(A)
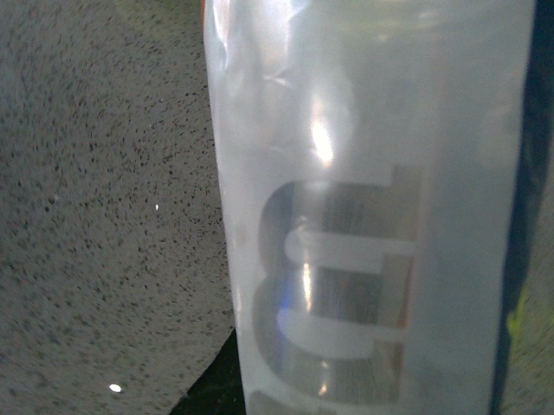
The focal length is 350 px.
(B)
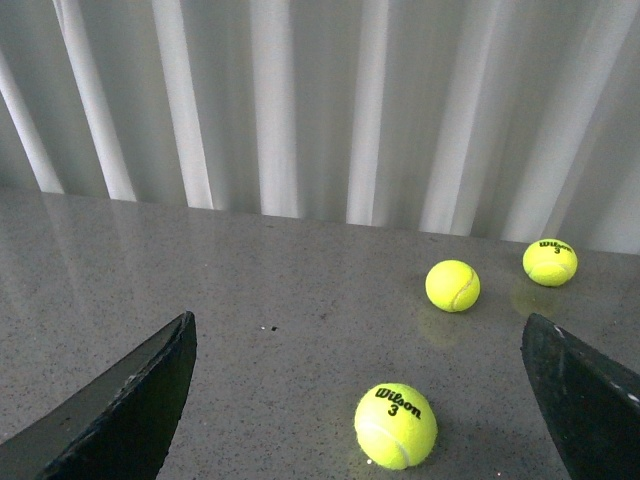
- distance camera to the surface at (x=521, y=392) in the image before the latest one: 205 millimeters
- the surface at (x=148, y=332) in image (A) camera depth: 189 millimeters
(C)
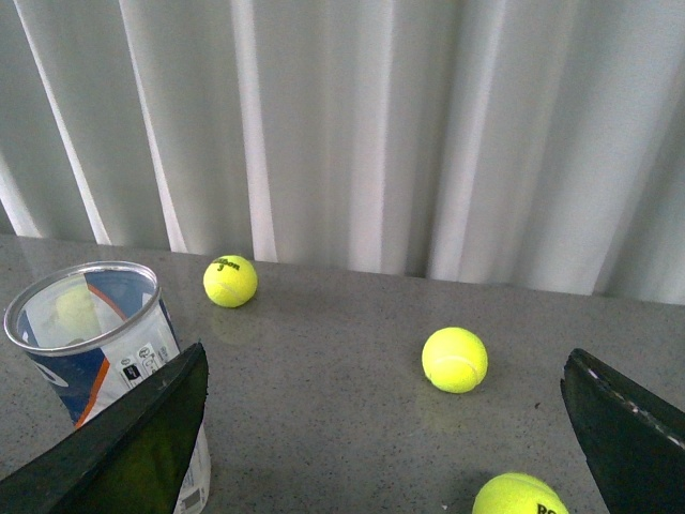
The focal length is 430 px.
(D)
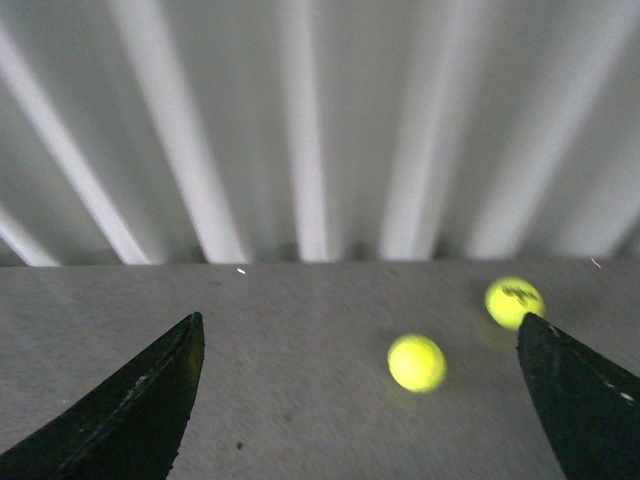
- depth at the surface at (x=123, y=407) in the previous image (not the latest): 76 millimeters
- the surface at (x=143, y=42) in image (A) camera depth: 243 millimeters
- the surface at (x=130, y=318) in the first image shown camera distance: 190 millimeters
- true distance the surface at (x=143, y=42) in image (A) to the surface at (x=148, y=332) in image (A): 196 millimeters
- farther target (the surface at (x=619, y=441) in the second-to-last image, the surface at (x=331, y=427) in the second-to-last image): The surface at (x=331, y=427) in the second-to-last image
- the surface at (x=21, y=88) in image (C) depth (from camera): 603 millimeters
